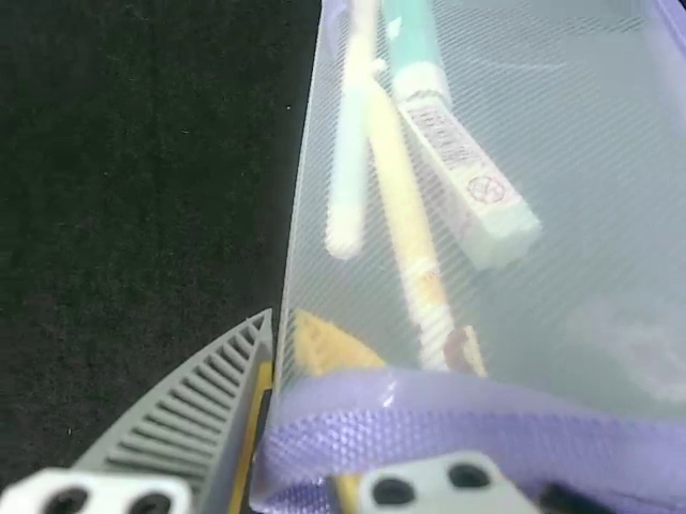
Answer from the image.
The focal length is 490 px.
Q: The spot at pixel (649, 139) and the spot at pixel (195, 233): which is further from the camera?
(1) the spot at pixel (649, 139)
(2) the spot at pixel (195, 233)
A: (2) the spot at pixel (195, 233)
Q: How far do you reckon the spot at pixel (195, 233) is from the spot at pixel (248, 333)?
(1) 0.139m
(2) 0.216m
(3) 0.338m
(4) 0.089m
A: (1) 0.139m
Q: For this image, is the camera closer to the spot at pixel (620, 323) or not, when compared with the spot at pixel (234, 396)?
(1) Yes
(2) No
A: (2) No
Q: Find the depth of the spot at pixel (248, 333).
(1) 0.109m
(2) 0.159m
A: (1) 0.109m
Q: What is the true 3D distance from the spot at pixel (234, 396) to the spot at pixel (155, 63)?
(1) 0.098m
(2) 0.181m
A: (2) 0.181m
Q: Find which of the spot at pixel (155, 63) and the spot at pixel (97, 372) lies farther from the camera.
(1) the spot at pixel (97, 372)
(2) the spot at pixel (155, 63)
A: (1) the spot at pixel (97, 372)
